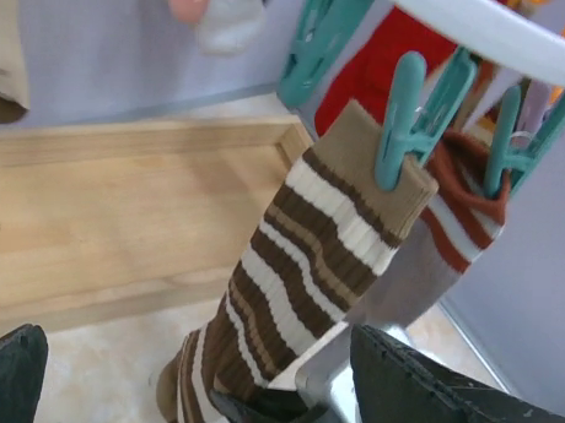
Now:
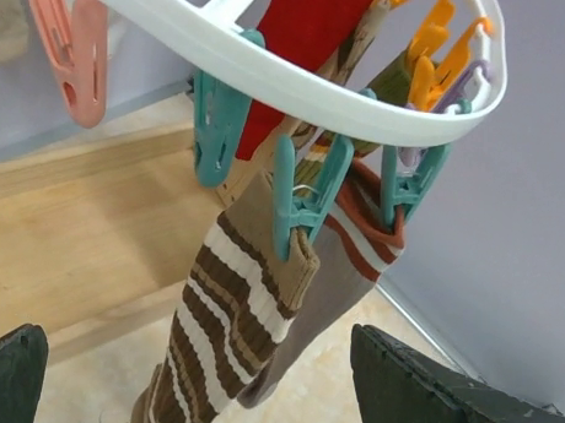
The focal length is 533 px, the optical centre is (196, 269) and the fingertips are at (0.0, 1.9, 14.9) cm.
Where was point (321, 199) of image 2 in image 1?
[432, 124]
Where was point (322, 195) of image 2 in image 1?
[433, 120]
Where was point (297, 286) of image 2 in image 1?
[411, 211]
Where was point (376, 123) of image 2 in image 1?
[512, 36]
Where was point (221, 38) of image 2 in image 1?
out of view
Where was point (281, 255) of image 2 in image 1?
[389, 183]
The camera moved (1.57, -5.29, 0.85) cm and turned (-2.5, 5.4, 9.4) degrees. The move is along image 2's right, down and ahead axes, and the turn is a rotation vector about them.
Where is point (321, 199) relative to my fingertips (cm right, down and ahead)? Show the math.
Match in image 1: (432, 124)
Lens distortion: small
With the camera's turn undone = (432, 124) rotated by (2.5, -5.4, -9.4) degrees = (349, 72)
Parallax in y = 72 - 199 = -127 px
Pixels from centre = 72 - 269 = -197 px
Depth = (focal length * move down - pixels from centre * move ahead) / parallax = (533 * (-5.29) - (-197) * 0.85) / (-127) = (-2819.57 - (-167.45)) / (-127) = -2652.12 / (-127) = 20.9 cm
Right of the camera = (x - centre x) * depth / focal length = (321 - 196) * 20.9 / 533 = 4.9 cm
Down from the camera = (y - centre y) * depth / focal length = (199 - 269) * 20.9 / 533 = -2.7 cm
From the fingertips = (right, down, depth) - fingertips = (4.9, -2.7, 20.9) - (0.0, 1.9, 14.9) = (4.9, -4.6, 6.0) cm
Between the fingers? no
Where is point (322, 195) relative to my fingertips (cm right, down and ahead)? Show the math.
Match in image 1: (433, 120)
Lens distortion: small
With the camera's turn undone = (433, 120) rotated by (2.5, -5.4, -9.4) degrees = (350, 68)
Parallax in y = 68 - 195 = -127 px
Pixels from centre = 68 - 269 = -201 px
Depth = (focal length * move down - pixels from centre * move ahead) / parallax = (533 * (-5.29) - (-201) * 0.85) / (-127) = (-2819.57 - (-170.85)) / (-127) = -2648.72 / (-127) = 20.9 cm
Right of the camera = (x - centre x) * depth / focal length = (322 - 196) * 20.9 / 533 = 4.9 cm
Down from the camera = (y - centre y) * depth / focal length = (195 - 269) * 20.9 / 533 = -2.9 cm
From the fingertips = (right, down, depth) - fingertips = (4.9, -2.9, 20.9) - (0.0, 1.9, 14.9) = (4.9, -4.8, 6.0) cm
Between the fingers? no
